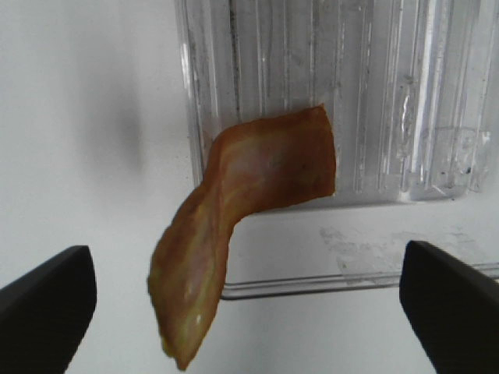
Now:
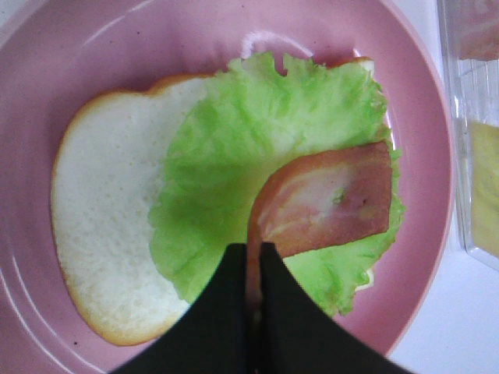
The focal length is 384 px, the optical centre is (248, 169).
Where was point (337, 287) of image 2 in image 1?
out of view
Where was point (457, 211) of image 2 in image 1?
out of view
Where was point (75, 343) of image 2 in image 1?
out of view
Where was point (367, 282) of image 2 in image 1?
out of view
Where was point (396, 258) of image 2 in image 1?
out of view
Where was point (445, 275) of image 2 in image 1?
out of view
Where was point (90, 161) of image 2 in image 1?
out of view
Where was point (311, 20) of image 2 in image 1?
out of view
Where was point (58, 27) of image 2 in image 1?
out of view
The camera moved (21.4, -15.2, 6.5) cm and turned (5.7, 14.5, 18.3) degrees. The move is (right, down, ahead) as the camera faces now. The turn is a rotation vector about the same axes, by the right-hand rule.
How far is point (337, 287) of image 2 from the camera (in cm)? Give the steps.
Same point in image 1: out of view, so can't triangulate
Depth by eye ≈ 17.4 cm
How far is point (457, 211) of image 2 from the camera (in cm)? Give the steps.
Same point in image 1: out of view, so can't triangulate
Depth by eye ≈ 24.0 cm
